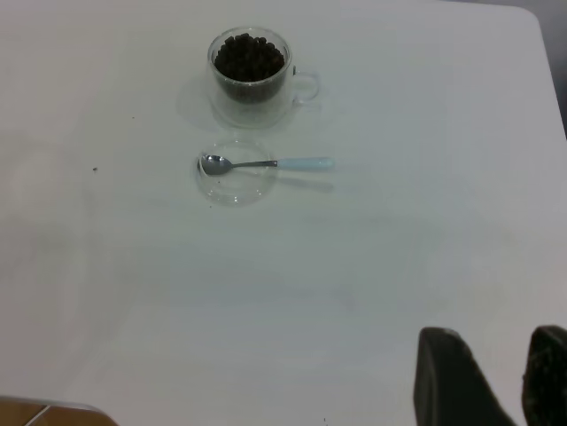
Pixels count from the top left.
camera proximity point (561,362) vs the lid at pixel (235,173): point (561,362)
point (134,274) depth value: 20.1 in
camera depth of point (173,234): 21.0 in
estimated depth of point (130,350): 18.6 in
